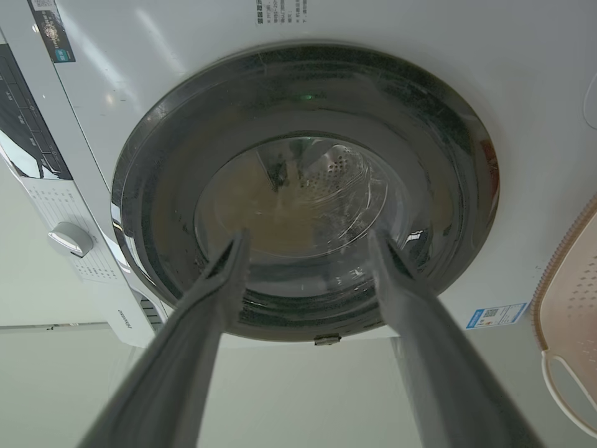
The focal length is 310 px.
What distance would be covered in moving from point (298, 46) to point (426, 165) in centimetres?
19.8

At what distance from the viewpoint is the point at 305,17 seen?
0.277 meters

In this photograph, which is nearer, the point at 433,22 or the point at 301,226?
the point at 433,22

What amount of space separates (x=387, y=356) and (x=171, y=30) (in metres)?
1.238

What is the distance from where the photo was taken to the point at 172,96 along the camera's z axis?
281 millimetres

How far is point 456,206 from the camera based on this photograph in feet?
1.280

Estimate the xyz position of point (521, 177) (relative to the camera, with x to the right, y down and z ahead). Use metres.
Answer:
(0.307, -0.064, 0.411)

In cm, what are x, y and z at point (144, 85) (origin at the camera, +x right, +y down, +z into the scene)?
(-15.8, -14.2, 31.4)

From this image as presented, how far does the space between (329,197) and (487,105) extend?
232 millimetres

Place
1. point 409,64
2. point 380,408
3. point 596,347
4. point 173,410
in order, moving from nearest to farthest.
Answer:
point 173,410 < point 409,64 < point 596,347 < point 380,408

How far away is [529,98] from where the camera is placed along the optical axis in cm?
34.1

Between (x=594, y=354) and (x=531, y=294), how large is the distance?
196 millimetres

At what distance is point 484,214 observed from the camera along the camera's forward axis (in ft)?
1.298

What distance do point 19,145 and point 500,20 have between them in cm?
55.7

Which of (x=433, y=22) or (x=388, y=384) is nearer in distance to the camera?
(x=433, y=22)

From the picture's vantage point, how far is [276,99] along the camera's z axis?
289 mm

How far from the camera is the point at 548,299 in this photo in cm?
43.3

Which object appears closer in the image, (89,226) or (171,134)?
(171,134)

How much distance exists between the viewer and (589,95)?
0.344m

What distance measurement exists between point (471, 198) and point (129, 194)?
40.7 centimetres

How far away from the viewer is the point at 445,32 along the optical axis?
292 mm

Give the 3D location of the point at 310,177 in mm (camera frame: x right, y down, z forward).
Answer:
(17, -68, 443)

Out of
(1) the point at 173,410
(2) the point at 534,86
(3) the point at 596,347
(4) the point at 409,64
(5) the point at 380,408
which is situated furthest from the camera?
(5) the point at 380,408
